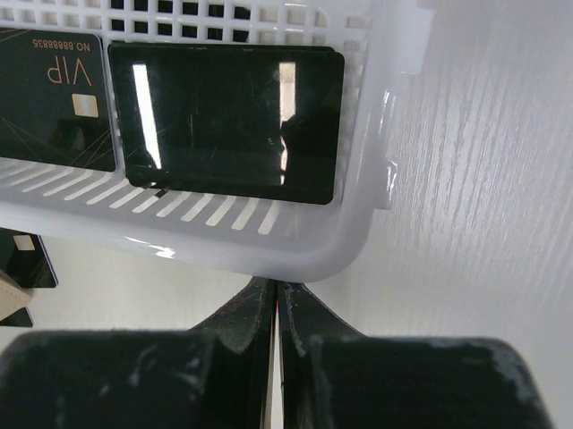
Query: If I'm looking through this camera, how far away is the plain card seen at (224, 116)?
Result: about 13.1 cm
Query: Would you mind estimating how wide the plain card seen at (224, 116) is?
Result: about 5.6 cm
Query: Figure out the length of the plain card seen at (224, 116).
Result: about 8.7 cm
